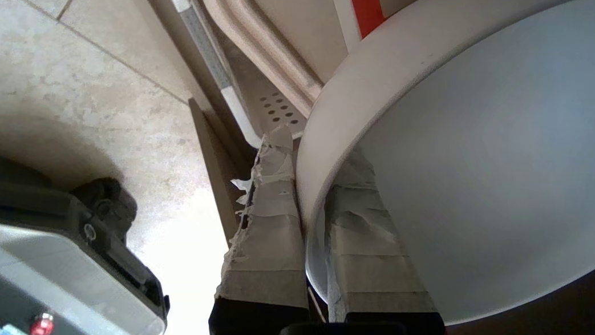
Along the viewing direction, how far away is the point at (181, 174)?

68.2 cm

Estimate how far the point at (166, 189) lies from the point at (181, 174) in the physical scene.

4.3 cm

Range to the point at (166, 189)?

68.8 cm

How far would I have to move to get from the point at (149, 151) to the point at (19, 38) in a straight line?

24.8 cm

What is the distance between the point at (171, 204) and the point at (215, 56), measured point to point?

46.0 cm

